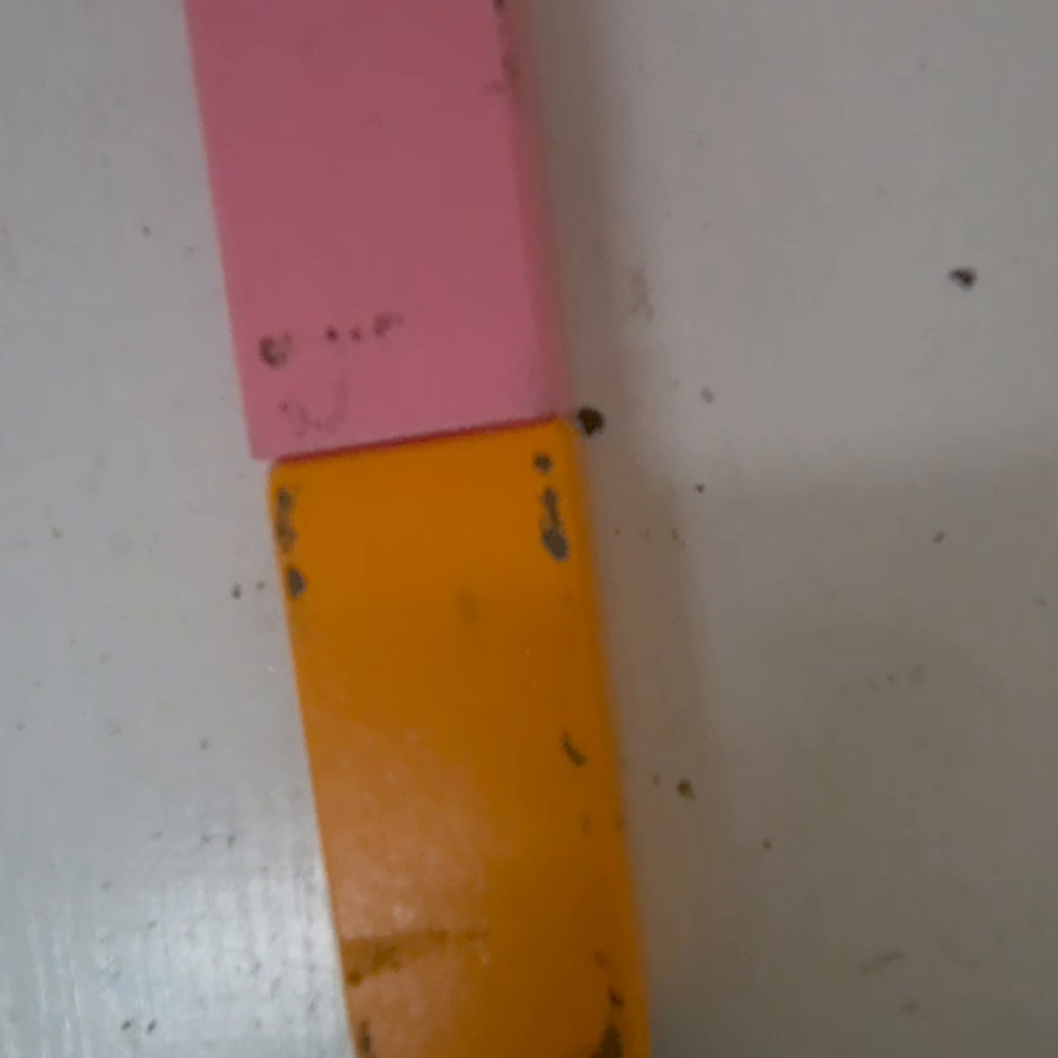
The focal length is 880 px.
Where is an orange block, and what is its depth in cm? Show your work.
Pixel: (432, 537)
Opposite edges: (314, 788), (613, 746)
Apparent span = sqrt((613 - 314)**2 + (788 - 746)**2) = 302 px
Physical span ~ 2.8 cm
Depth = focal length * physical span / apparent span = 880 * 2.8 / 302 = 8.2 cm
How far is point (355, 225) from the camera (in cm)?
7.7
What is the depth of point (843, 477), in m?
0.093
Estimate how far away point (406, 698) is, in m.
0.082
